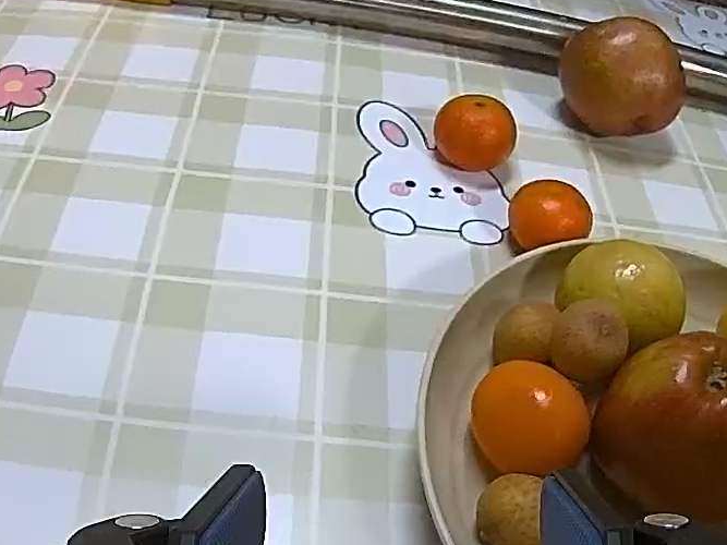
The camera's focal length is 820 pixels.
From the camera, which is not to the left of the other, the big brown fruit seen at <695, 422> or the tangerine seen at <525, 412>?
the big brown fruit
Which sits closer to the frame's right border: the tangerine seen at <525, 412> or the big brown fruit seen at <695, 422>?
the big brown fruit
